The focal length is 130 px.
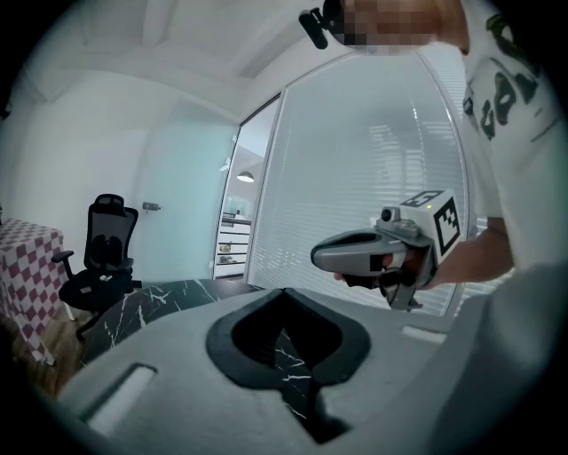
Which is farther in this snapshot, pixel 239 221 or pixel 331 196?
pixel 239 221

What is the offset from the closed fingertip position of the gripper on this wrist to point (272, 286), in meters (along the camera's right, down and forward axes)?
(-0.074, 0.346, 0.699)

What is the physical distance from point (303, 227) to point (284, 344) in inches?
20.28

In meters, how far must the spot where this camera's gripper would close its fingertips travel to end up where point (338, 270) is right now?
0.065

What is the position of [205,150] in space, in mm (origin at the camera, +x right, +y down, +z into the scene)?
(-963, -914, 1407)

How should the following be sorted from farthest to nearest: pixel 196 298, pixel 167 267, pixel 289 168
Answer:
pixel 167 267
pixel 289 168
pixel 196 298

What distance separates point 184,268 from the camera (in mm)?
1425

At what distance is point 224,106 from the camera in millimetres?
1420

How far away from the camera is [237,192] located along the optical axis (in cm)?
329.9

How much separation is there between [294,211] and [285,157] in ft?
1.266

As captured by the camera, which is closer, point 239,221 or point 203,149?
point 203,149

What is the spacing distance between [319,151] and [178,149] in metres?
1.559

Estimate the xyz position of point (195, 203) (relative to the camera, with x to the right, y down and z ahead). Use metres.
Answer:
(-1.057, -0.245, 1.447)

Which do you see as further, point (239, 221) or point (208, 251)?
point (239, 221)

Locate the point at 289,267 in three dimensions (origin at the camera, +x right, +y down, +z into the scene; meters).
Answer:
(0.037, 0.246, 0.730)

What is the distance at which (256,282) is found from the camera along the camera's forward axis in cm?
92.5

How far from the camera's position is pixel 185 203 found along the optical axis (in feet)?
4.456

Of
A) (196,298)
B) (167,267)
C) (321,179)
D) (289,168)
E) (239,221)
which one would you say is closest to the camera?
(196,298)

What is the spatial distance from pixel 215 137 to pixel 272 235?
155.6cm

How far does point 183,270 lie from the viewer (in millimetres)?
1418

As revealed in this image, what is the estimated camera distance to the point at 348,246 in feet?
0.480

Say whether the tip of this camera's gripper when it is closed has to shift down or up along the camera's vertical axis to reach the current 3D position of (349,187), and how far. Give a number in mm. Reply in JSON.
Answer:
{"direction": "up", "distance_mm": 216}

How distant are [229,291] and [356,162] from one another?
84.4cm

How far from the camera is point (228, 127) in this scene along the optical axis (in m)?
1.534

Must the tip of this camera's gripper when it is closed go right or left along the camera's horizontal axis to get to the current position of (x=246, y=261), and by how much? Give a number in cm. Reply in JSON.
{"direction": "left", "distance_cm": 30.2}

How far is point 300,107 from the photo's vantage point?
2.604ft

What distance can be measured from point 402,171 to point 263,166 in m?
0.891
